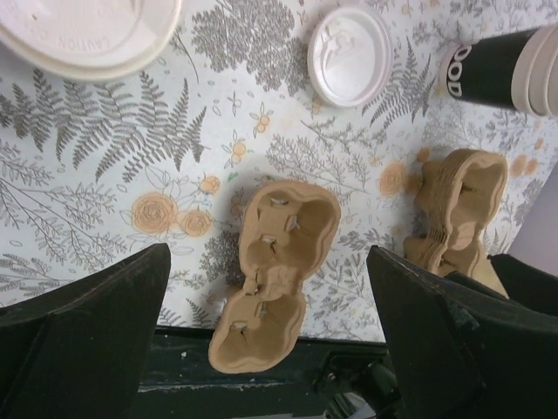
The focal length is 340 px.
Question: What is the distance between the camera and the spot at <481, 268>? Report lengths in mm. A rough figure will do.
Answer: 538

Question: How much distance separates the camera from the spot at <92, 332>? Report lengths in mm. A rough figure will do.
Answer: 87

Question: Which is at a greater distance from the camera, the spot at <512, 190> or the spot at <318, 216>?
Answer: spot at <512, 190>

Question: Can you tell how much farther the camera is from the spot at <312, 398> than from the spot at <102, 145>? Report lengths in mm. A rough figure will do.
Answer: 239

